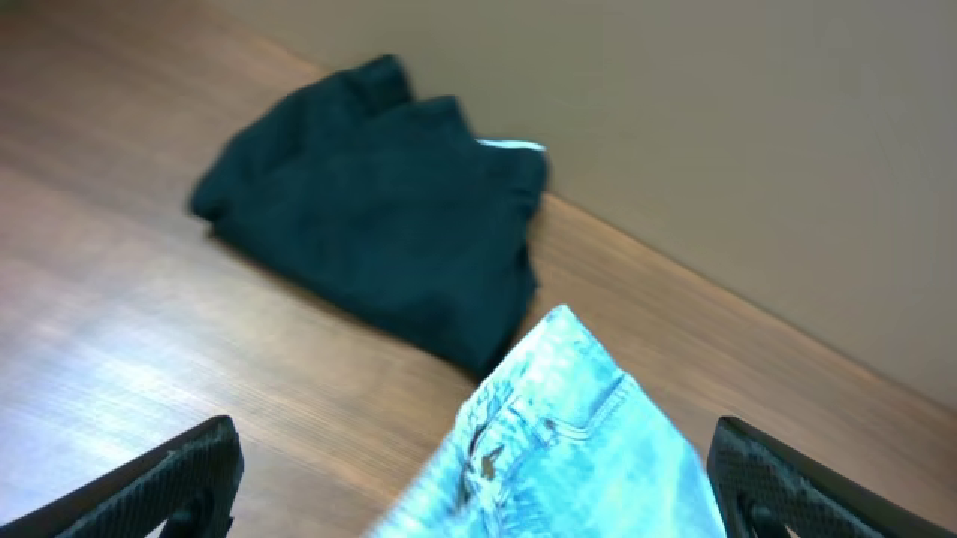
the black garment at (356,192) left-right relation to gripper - left
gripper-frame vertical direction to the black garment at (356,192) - down
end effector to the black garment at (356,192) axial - 33.9 cm
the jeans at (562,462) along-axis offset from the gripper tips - 22.0 cm
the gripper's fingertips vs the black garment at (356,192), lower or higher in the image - lower
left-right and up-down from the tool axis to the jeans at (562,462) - 7.0 cm right and 24.8 cm down
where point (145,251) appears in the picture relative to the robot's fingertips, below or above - above
